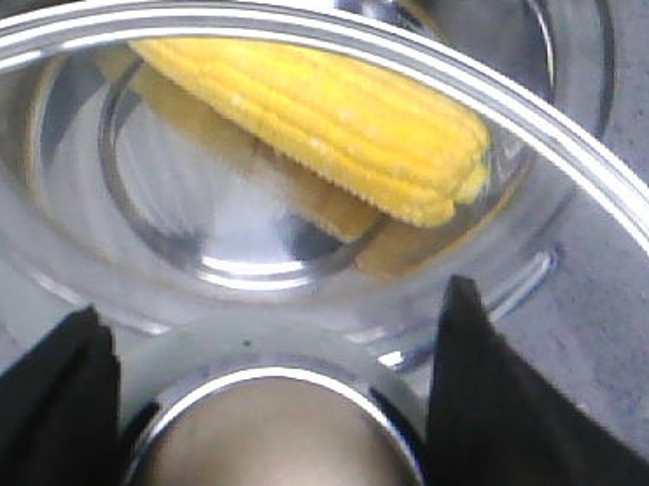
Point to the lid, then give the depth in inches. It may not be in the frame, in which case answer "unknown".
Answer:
(258, 32), 7 inches
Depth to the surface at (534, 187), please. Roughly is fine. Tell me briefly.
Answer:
Around 11 inches.
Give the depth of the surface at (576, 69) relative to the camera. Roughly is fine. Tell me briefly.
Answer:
The depth is 11 inches.
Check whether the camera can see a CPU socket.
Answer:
no
